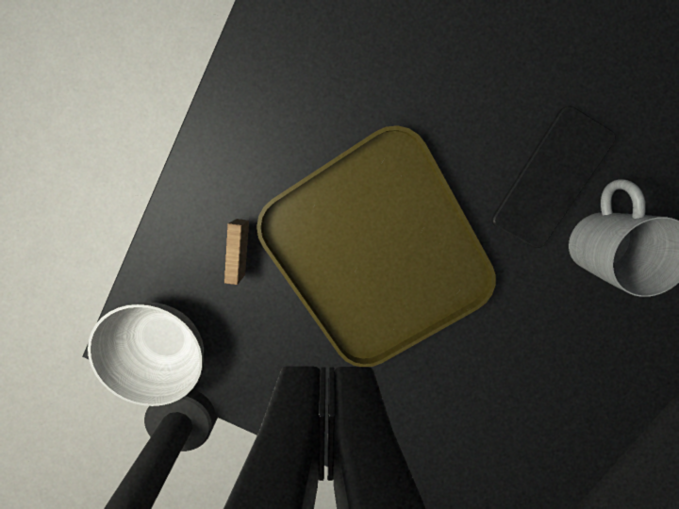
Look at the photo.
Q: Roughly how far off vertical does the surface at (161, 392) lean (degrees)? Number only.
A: 20
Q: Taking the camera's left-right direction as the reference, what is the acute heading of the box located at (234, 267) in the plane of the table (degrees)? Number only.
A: 82
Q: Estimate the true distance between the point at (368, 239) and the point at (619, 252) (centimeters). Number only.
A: 31.0
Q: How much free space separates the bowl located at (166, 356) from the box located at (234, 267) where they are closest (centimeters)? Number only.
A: 6.3
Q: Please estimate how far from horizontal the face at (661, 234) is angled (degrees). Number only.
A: 86
